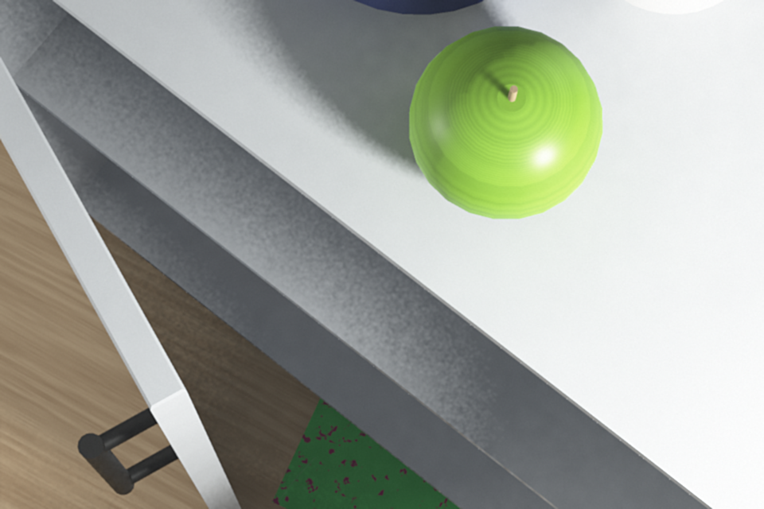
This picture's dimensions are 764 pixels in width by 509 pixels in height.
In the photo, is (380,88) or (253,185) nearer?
(380,88)

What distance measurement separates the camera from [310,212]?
1036 millimetres

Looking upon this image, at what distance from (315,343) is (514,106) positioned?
543mm

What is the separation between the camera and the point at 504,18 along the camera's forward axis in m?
0.808

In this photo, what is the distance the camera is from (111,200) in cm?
128.1

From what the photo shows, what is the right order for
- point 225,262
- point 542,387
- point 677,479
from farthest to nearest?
point 225,262, point 542,387, point 677,479

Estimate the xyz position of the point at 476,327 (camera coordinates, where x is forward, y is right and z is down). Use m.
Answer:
(0.787, 0.033, 0.025)

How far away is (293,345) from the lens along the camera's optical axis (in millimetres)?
1265

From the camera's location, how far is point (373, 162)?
796mm

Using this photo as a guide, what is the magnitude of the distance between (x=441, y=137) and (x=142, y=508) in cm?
55.8

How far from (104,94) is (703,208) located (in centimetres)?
35.5

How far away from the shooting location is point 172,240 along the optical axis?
1.277 meters

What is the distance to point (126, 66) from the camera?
41.36 inches

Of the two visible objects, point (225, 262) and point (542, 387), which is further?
point (225, 262)

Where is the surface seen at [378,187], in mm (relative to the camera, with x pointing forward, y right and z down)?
(794, -1, -24)

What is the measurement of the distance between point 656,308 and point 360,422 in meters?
0.488

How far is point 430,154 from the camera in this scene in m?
0.752

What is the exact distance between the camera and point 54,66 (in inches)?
41.34

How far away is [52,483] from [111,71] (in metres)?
0.299

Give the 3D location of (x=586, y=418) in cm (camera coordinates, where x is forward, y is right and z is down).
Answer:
(101.8, 9.2, 7.4)

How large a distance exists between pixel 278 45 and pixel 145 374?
0.127 m

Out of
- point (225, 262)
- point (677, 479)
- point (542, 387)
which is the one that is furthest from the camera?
point (225, 262)
